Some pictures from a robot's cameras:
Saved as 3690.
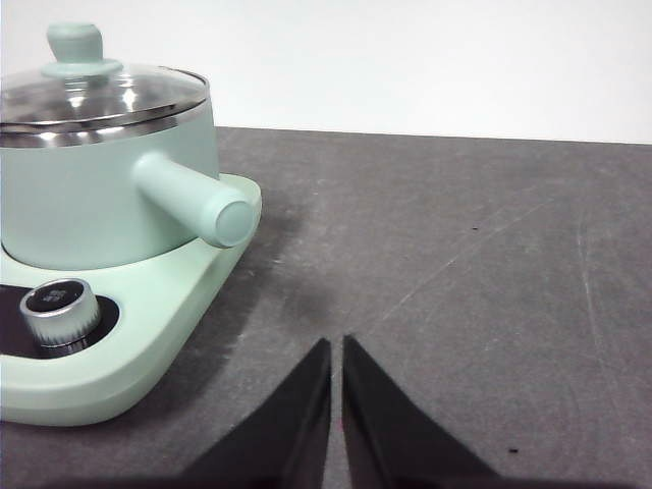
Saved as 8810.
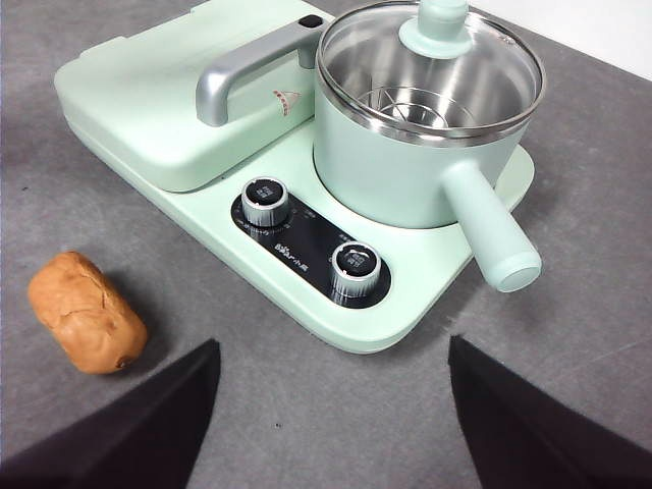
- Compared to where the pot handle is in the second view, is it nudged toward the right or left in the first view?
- Left.
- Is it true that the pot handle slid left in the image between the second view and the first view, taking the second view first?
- Yes.
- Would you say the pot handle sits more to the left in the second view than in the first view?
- No.
